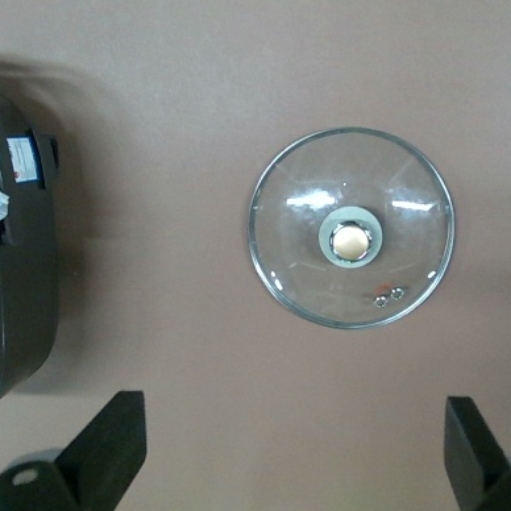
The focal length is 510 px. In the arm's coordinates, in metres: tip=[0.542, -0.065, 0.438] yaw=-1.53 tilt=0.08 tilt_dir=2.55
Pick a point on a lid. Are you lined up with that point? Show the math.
Lid: pixel (352, 215)
Where the gripper would land: (335, 233)
Error right in the picture ~ 0.018 m
Error up in the picture ~ 0.018 m
Picture right, in the arm's axes = (cos(yaw), sin(yaw)) = (cos(-1.53), sin(-1.53)) = (0.041, -0.999)
Picture up, in the arm's axes = (-sin(yaw), cos(yaw)) = (0.999, 0.041)
Move = error right * picture right + error up * picture up = 0.018 * (0.041, -0.999) + 0.018 * (0.999, 0.041) = (0.019, -0.017) m
New position = tip + move = (0.542, -0.065) + (0.019, -0.017) = (0.561, -0.082) m
Distance to move = sqrt(0.019**2 + (-0.017)**2) = 0.025 m
Lined up (within 0.02 m)? 0.025 >= 0.02, so no
